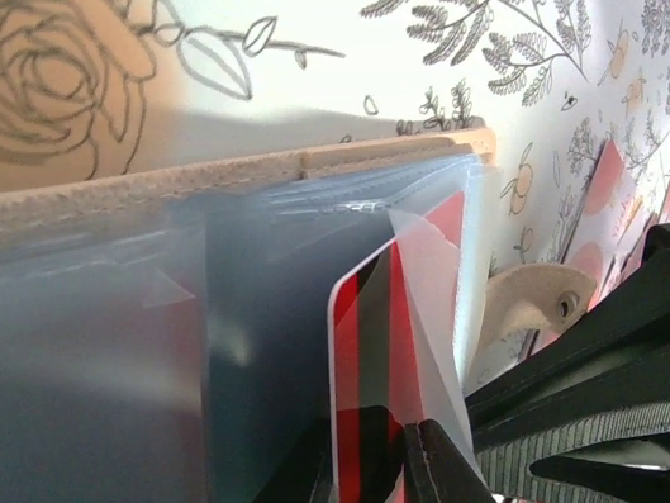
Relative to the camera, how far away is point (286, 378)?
0.093 metres

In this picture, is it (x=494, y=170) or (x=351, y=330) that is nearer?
(x=351, y=330)

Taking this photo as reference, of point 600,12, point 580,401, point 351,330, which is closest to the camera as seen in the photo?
point 351,330

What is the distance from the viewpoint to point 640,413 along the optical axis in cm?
11.7

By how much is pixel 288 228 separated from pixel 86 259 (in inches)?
1.21

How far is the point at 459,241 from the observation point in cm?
12.2

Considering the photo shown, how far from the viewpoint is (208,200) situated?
7.2cm

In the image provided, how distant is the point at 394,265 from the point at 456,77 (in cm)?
4.1

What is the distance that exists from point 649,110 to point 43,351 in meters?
0.229

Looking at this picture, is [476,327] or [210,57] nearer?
[210,57]

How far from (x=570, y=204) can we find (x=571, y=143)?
0.022 metres

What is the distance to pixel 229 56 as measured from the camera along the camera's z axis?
0.070m

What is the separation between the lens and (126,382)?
7.0 cm

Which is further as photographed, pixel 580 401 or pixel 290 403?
pixel 580 401

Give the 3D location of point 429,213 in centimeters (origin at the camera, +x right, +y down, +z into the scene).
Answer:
(1.9, -0.8, 10.9)

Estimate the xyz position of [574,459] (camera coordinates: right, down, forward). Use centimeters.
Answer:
(6.3, 5.4, 14.0)

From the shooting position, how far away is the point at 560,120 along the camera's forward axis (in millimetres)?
150

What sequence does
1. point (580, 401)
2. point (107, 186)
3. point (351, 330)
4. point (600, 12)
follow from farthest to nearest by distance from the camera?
point (600, 12) → point (580, 401) → point (351, 330) → point (107, 186)

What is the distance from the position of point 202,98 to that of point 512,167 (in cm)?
9.1

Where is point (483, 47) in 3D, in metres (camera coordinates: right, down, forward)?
(0.031, -0.042, 0.111)

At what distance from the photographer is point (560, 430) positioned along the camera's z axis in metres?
0.123

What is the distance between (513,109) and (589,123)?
54 millimetres

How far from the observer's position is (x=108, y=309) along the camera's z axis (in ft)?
0.214
